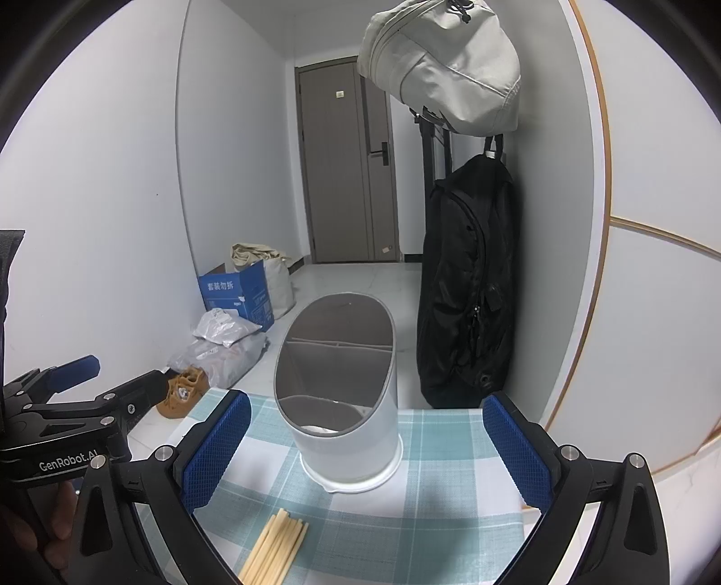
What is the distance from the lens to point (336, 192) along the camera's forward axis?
2.290 metres

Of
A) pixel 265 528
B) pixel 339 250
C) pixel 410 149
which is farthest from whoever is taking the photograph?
pixel 339 250

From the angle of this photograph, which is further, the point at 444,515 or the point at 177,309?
the point at 177,309

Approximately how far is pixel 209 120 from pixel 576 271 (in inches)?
69.61

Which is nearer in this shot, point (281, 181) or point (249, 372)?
point (249, 372)

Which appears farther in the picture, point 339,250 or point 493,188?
point 339,250

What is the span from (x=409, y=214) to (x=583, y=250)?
221.1 cm

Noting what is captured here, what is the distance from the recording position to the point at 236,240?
1564 millimetres

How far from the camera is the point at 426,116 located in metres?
0.349

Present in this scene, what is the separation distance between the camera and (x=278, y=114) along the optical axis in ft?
5.966

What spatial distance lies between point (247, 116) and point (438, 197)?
1825 millimetres

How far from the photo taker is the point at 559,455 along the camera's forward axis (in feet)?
0.198

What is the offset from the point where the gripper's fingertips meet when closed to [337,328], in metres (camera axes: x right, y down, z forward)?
(-0.032, -0.022, 0.141)

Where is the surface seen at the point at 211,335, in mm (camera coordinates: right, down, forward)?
(-721, 100, 1132)

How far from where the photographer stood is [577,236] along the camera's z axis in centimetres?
21.0

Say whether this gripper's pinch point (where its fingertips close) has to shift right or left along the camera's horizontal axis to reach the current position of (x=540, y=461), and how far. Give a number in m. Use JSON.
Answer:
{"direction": "right", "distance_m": 0.049}

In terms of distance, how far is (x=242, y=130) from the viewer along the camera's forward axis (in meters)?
1.430

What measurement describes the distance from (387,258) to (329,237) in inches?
22.27

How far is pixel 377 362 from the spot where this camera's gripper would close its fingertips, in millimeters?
104

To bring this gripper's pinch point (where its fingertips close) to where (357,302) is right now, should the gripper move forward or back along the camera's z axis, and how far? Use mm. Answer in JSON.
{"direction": "forward", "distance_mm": 134}

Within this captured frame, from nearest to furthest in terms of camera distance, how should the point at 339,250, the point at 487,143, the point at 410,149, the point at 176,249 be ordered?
the point at 487,143 → the point at 176,249 → the point at 410,149 → the point at 339,250

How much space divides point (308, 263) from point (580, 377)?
8.403 feet

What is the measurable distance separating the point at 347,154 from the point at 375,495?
96.16 inches

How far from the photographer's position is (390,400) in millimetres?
221

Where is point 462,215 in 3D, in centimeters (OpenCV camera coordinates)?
(12.7, -13.3, 34.6)

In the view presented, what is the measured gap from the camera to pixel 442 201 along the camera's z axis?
1.269 feet

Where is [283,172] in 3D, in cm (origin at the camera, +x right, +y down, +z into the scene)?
(-72.0, -119.2, 205.5)
